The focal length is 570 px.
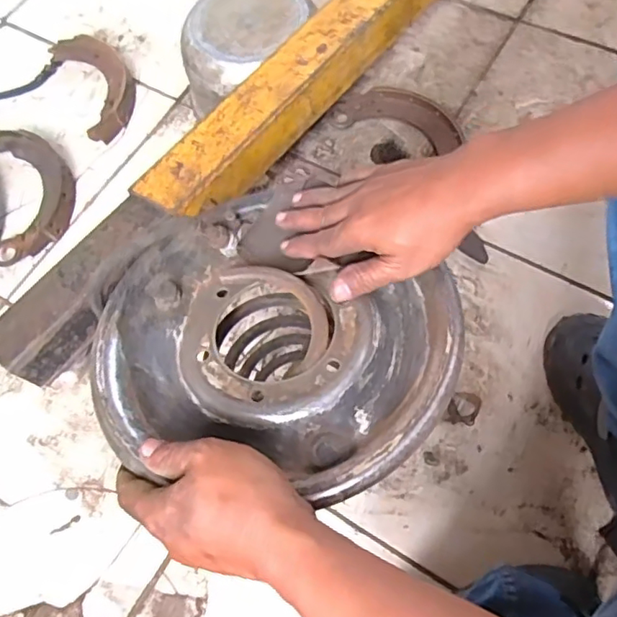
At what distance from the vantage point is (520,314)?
724 millimetres

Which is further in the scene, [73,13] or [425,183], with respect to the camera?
[73,13]

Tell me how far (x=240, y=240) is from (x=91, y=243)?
0.824 feet

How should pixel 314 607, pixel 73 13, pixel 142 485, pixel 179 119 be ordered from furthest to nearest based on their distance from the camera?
pixel 73 13 > pixel 179 119 > pixel 142 485 > pixel 314 607

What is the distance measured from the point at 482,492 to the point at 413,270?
14.37 inches

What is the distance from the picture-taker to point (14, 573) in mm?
665

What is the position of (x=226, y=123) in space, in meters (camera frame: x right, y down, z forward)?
(-0.096, -0.218, 0.675)

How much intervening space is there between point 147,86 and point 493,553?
2.752 feet

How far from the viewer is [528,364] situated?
696mm

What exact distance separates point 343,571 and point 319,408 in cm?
13.0

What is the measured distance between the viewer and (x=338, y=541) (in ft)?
0.98

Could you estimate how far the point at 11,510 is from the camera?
69.2cm

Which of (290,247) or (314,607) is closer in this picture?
(314,607)

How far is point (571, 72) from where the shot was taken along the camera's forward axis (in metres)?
0.88

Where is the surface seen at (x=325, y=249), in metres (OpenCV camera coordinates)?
(0.013, -0.045, 0.431)

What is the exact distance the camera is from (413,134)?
2.774 feet

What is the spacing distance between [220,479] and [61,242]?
0.62 m

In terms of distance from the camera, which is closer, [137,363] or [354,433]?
[354,433]

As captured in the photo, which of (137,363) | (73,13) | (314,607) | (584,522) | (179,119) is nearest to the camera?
(314,607)

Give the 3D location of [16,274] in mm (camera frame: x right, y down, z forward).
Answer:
(-406, -47, 808)

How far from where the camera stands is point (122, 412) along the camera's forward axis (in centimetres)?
40.0

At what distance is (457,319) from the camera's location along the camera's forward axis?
0.40 m

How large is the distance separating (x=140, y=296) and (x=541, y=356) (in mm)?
490
